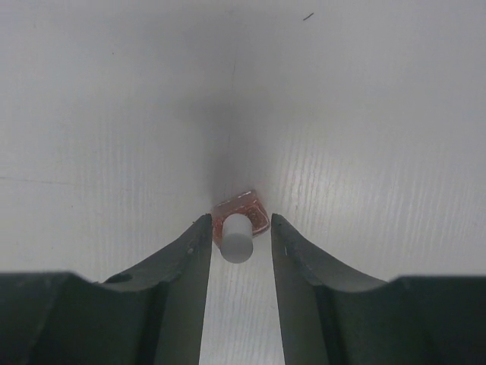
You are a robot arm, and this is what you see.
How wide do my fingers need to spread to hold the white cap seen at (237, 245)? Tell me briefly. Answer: Best guess: 1.4 cm.
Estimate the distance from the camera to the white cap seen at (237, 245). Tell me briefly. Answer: Close to 14.6 cm.
